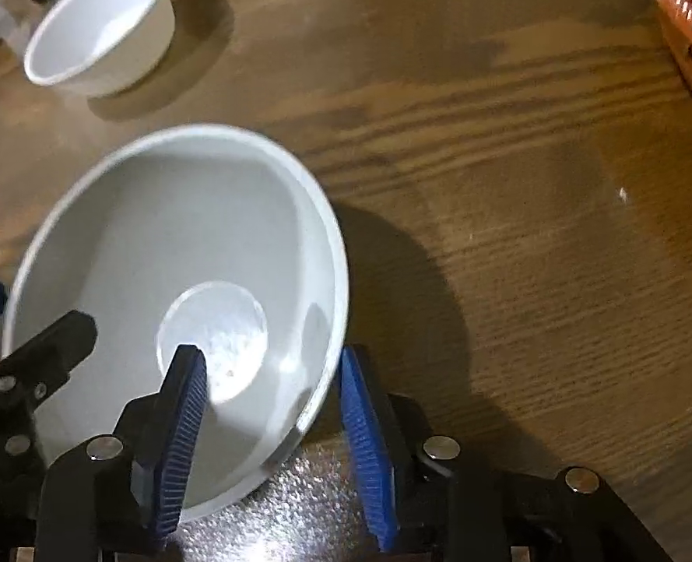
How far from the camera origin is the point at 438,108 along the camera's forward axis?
0.691ft

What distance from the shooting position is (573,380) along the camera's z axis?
0.531ft

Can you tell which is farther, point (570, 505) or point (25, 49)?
point (25, 49)

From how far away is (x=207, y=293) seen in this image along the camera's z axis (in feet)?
0.66

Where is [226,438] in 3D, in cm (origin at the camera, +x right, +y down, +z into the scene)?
(-4.2, 5.9, 16.7)

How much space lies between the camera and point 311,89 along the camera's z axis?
0.763 feet

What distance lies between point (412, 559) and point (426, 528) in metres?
0.10

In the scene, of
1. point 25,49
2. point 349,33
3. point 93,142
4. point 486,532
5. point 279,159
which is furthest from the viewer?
point 25,49

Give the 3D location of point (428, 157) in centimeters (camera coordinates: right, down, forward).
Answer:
(3.7, -5.3, 20.4)

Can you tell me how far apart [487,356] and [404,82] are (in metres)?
0.13

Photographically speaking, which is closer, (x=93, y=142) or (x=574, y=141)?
(x=574, y=141)

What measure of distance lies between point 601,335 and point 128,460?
0.16 metres

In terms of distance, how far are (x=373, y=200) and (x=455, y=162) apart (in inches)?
1.58

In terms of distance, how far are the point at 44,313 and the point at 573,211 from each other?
0.22 metres

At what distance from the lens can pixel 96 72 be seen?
0.23 metres

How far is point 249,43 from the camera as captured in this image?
0.26m

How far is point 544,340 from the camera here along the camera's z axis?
0.555 feet

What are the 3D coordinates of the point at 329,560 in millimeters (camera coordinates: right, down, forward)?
(-2, 107, 161)

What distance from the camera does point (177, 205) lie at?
18.7 centimetres

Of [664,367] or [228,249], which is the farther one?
[228,249]

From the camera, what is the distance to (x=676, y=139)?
17.6 centimetres

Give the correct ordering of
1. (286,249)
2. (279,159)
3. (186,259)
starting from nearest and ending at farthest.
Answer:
(279,159)
(286,249)
(186,259)

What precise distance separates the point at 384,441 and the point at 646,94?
0.673 feet
